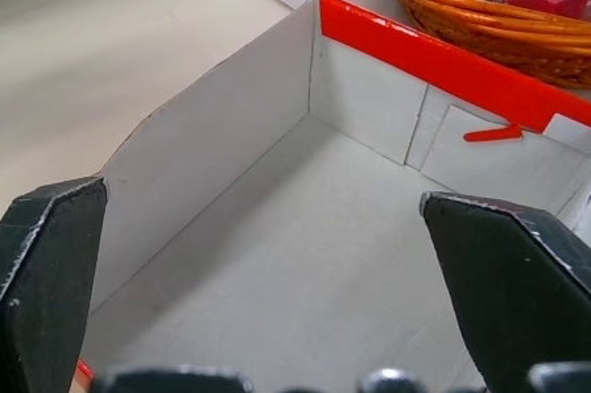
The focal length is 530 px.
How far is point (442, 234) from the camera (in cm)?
9.7
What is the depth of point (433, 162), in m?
0.26
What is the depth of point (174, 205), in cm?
23.8
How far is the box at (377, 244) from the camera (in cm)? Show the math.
Physical size ~ 14.6 cm
Edges: (364, 374), (401, 25)
Size in the image = sqrt((401 - 364)**2 + (374 - 25)**2) = 351 px
Depth = focal length * physical size / size in the image = 530 * 14.6 / 351 = 22.0 cm
